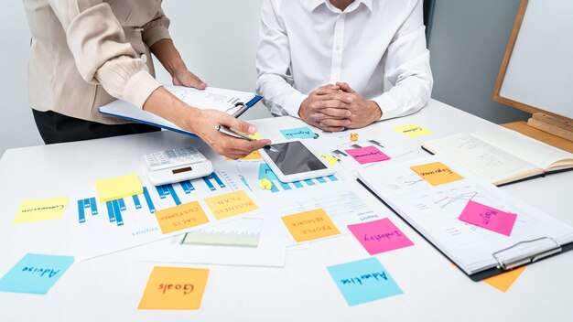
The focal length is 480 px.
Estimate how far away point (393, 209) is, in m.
0.662
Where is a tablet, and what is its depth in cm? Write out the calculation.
Location: (295, 162)
Opposite edges: (261, 153), (333, 172)
Size in pixels = sqrt((333 - 261)^2 + (172 - 153)^2) = 74 px
Actual size: about 12.2 cm
Distance = focal length * actual size / size in pixels = 480 * 12.2 / 74 = 79.1 cm
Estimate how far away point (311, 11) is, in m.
1.133
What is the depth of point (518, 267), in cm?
56.7
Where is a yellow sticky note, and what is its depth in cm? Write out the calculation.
Location: (174, 289)
Opposite edges: (141, 298), (206, 281)
Size in pixels = sqrt((206 - 141)^2 + (298 - 281)^2) = 67 px
Actual size: about 7.5 cm
Distance = focal length * actual size / size in pixels = 480 * 7.5 / 67 = 53.7 cm
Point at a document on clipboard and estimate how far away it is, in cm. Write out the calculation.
Location: (189, 98)
Opposite edges: (102, 112), (261, 98)
Size in pixels = sqrt((261 - 102)^2 + (112 - 98)^2) = 160 px
Actual size: about 28.1 cm
Distance = focal length * actual size / size in pixels = 480 * 28.1 / 160 = 84.3 cm
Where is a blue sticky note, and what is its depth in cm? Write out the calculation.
Location: (363, 281)
Opposite edges: (330, 274), (399, 287)
Size in pixels = sqrt((399 - 330)^2 + (287 - 274)^2) = 70 px
Actual size: about 8.0 cm
Distance = focal length * actual size / size in pixels = 480 * 8.0 / 70 = 54.9 cm
